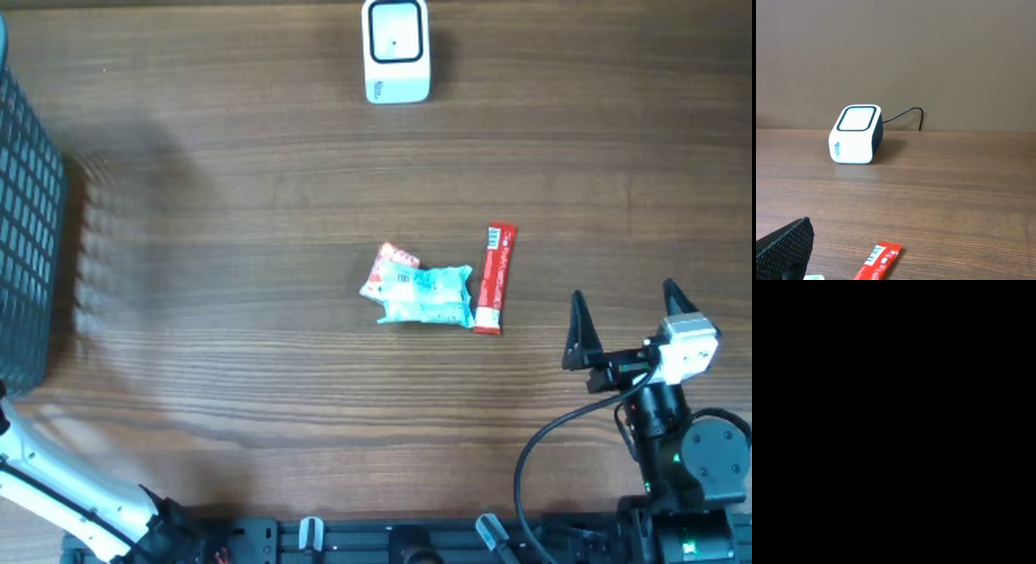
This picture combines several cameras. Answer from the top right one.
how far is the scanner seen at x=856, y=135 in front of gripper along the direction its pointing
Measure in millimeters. Around 379 mm to go.
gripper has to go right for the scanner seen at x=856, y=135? No
